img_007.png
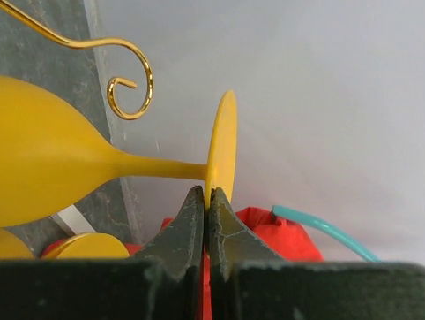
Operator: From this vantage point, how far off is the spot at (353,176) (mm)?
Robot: about 498 mm
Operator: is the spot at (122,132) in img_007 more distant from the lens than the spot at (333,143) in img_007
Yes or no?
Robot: yes
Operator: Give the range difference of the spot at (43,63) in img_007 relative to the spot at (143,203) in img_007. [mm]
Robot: about -139 mm
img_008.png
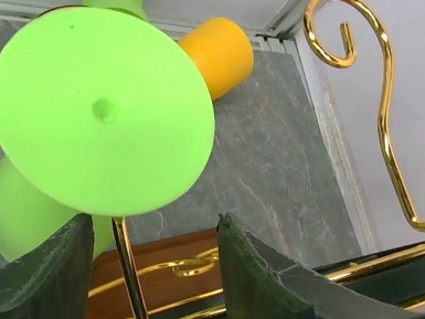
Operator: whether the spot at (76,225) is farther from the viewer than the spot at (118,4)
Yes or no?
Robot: no
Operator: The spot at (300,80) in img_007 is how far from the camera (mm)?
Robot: about 497 mm
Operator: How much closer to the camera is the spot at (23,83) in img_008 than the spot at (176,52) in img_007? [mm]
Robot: 432 mm
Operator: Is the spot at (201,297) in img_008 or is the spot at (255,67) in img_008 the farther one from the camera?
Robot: the spot at (255,67) in img_008
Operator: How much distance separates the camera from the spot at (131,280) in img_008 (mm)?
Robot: about 132 mm
